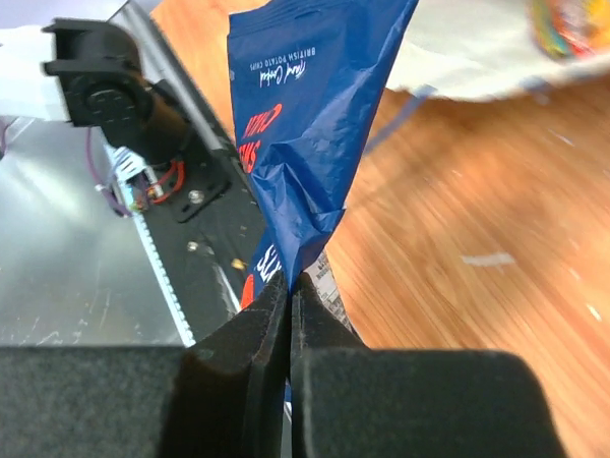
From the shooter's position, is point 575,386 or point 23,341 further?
point 23,341

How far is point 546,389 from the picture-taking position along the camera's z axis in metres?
0.246

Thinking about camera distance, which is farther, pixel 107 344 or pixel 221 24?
pixel 221 24

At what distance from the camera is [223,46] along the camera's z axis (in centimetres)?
48.0

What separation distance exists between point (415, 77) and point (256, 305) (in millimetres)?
252

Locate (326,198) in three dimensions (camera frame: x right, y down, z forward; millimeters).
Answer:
(7, -9, 121)

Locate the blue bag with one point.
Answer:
[312, 123]

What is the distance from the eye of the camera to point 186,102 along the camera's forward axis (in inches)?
18.60

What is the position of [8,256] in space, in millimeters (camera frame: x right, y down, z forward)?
(-391, 37, 520)

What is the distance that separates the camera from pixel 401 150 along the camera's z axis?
1.115 ft

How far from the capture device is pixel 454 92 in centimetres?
25.9

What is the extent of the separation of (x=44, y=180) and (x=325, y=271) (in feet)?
1.784

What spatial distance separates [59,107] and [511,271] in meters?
0.374

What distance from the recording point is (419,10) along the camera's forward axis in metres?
0.350

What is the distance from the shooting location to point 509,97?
0.316 metres

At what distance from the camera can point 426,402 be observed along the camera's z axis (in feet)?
0.100

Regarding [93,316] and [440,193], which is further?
[93,316]

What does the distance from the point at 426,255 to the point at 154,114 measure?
28.1cm
